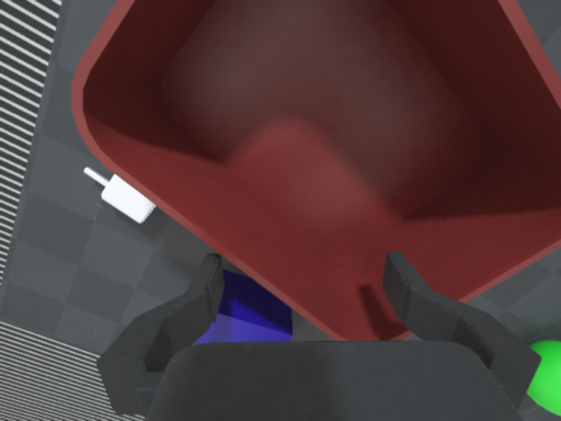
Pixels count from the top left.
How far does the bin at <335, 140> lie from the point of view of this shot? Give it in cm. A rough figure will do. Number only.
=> 19
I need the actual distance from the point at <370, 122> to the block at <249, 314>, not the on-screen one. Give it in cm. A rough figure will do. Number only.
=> 15
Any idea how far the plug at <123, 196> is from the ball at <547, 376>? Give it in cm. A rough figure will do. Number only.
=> 34
